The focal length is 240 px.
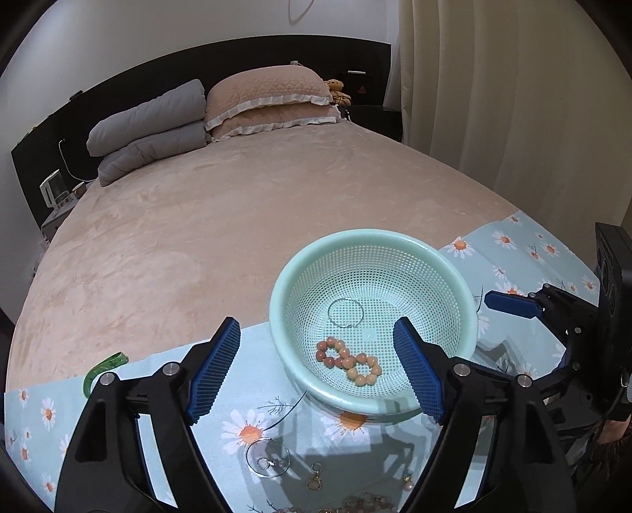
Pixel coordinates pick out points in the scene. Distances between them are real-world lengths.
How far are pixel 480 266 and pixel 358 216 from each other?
9.71 inches

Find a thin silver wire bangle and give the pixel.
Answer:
(345, 313)

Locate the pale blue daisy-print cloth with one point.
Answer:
[40, 410]

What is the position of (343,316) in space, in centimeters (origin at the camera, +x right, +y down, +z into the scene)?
(3.5, 7.3, 29.5)

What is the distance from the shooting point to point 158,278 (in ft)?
1.127

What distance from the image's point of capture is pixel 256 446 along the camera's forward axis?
180mm

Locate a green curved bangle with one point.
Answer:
[110,364]

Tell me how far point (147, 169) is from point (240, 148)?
455 millimetres

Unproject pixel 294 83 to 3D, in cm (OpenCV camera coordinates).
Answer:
(-10.4, -85.9, 97.8)

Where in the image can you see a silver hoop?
(266, 462)

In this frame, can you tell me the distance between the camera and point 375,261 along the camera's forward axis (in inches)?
12.10

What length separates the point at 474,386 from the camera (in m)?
0.061

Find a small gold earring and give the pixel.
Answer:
[315,478]

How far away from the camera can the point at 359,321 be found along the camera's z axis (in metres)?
0.287

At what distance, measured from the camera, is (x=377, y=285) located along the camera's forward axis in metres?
0.322

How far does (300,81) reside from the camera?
0.988 meters

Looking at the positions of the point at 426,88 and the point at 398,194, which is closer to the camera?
the point at 398,194

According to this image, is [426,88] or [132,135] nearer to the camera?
[132,135]

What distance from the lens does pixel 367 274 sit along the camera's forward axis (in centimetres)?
32.0

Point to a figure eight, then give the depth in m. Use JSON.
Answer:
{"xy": [348, 361], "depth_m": 0.236}

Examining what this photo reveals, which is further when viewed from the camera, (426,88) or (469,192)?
(426,88)

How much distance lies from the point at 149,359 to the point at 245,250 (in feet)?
0.755

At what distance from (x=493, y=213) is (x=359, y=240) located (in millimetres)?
456
